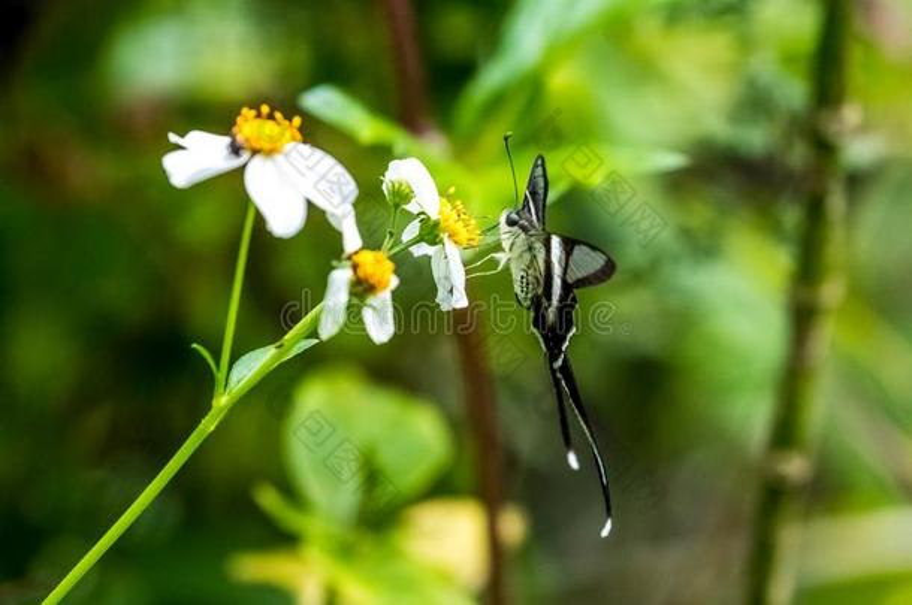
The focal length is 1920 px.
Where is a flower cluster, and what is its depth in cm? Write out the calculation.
Pixel: (335, 194)
Endpoints: (171, 135), (464, 287)
Apparent size = sqrt((464 - 171)**2 + (287 - 135)**2) = 330 px
Physical size ~ 4.5 cm
Depth = focal length * physical size / apparent size = 1920 * 4.5 / 330 = 26.2 cm
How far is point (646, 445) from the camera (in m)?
0.58
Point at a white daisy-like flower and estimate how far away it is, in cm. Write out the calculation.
Pixel: (271, 172)
Endpoints: (169, 133), (353, 205)
Apparent size = sqrt((353 - 169)**2 + (205 - 133)**2) = 198 px
Physical size ~ 2.7 cm
Depth = focal length * physical size / apparent size = 1920 * 2.7 / 198 = 26.2 cm
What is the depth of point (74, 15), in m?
0.50
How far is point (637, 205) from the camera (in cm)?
48.1
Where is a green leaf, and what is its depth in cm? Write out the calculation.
Pixel: (361, 444)
Endpoints: (284, 432), (449, 459)
Apparent size = sqrt((449 - 284)**2 + (459 - 432)**2) = 167 px
Physical size ~ 3.8 cm
Depth = focal length * physical size / apparent size = 1920 * 3.8 / 167 = 43.7 cm
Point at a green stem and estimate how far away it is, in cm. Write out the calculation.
Pixel: (235, 299)
Endpoints: (219, 393), (251, 202)
Apparent size = sqrt((251 - 219)**2 + (393 - 202)**2) = 194 px
Physical size ~ 2.7 cm
Depth = focal length * physical size / apparent size = 1920 * 2.7 / 194 = 26.7 cm
